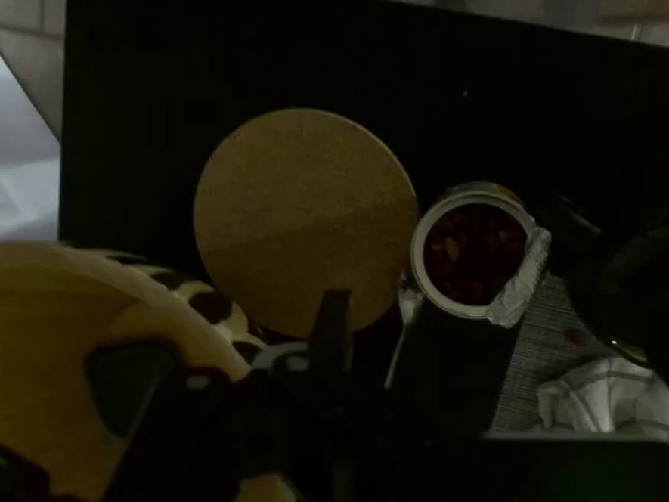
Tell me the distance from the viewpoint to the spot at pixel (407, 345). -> 44.4 centimetres
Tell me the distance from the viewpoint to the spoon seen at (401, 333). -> 44.3 centimetres
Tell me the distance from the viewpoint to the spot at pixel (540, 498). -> 7.1 centimetres
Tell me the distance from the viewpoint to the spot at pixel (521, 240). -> 35.5 centimetres
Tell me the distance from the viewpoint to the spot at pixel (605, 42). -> 35.6 centimetres
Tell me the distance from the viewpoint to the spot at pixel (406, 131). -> 40.6 centimetres
